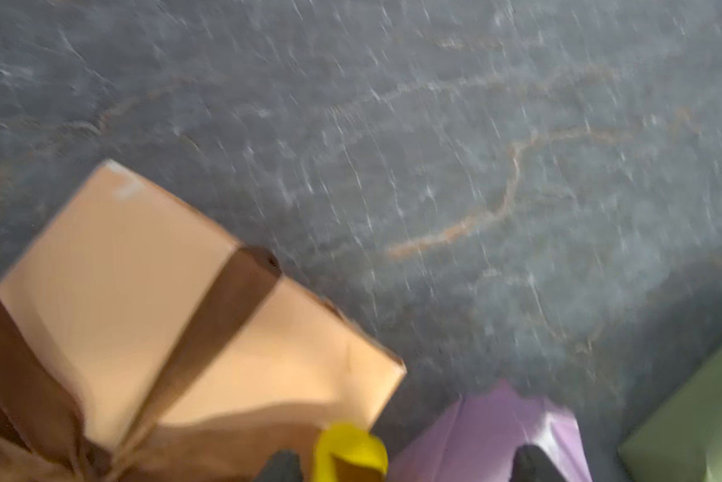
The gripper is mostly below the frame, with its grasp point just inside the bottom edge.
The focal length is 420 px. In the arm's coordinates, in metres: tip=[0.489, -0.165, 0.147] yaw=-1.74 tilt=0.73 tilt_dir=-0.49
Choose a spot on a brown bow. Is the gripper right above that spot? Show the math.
Brown bow: pixel (83, 469)
Where the gripper would land: (356, 424)
Offset right in the picture ≈ -0.082 m
Offset up in the picture ≈ -0.008 m
Picture right, in the arm's axes = (cos(yaw), sin(yaw)) = (cos(-1.74), sin(-1.74)) = (-0.168, -0.986)
Picture up, in the arm's axes = (-sin(yaw), cos(yaw)) = (0.986, -0.168)
Move = offset right · picture right + offset up · picture up = -0.082 · (-0.168, -0.986) + (-0.008) · (0.986, -0.168) = (0.006, 0.082) m
New position = tip + move = (0.489, -0.165) + (0.006, 0.082) = (0.495, -0.083) m
Length of the move = √(0.006² + 0.082²) = 0.082 m
Lined up (within 0.02 m)? 0.082 ≥ 0.02, so no
